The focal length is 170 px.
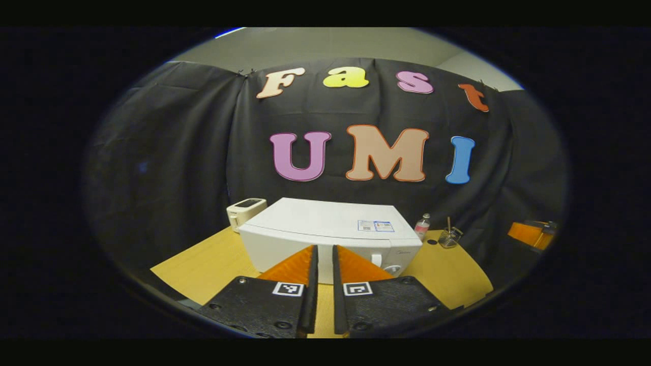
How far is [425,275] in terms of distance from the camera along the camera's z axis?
39.1cm

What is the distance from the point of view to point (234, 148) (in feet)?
2.641

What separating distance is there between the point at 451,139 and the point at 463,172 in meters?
0.185

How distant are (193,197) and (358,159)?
2.705 feet

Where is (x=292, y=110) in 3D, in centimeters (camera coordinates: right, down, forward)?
(-16.8, -43.2, 72.6)

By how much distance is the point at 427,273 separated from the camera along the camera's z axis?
1.322 ft

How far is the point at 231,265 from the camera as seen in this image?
16.70 inches

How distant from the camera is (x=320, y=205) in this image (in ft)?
1.658

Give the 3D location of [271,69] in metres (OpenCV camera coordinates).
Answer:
(-0.332, -0.807, 0.707)

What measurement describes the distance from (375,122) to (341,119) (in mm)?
154

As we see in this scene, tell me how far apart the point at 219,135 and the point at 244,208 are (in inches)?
19.82

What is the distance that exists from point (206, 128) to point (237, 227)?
0.603m

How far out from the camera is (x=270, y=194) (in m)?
0.805

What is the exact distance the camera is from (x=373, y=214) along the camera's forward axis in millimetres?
443

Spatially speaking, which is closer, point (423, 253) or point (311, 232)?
point (311, 232)

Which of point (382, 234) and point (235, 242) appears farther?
point (235, 242)

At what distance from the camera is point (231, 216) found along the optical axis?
1.996 ft

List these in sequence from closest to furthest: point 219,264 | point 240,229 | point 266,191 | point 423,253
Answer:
point 240,229 → point 219,264 → point 423,253 → point 266,191

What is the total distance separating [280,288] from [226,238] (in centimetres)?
70.1

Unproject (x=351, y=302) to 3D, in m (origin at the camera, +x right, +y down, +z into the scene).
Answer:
(0.012, 0.063, 0.057)

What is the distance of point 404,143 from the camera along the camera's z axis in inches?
24.60

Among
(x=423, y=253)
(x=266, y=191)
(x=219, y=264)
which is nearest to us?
(x=219, y=264)

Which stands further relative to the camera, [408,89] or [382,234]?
[408,89]
